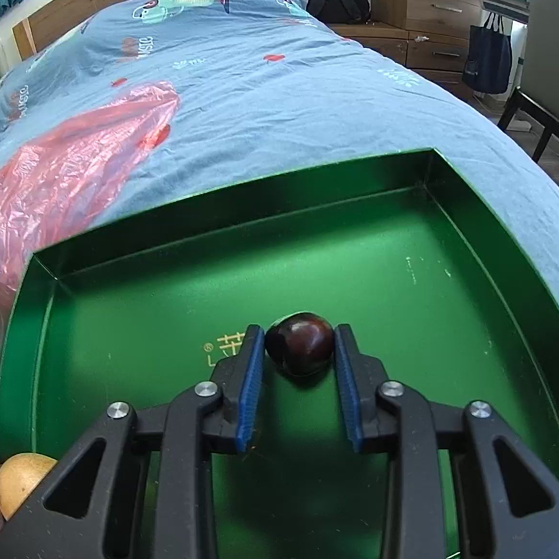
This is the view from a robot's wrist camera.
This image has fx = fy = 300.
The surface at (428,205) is 0.000 m above the bed.
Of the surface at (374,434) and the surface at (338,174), the surface at (374,434) is higher.
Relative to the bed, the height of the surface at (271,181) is 0.022 m.
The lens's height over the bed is 0.125 m.
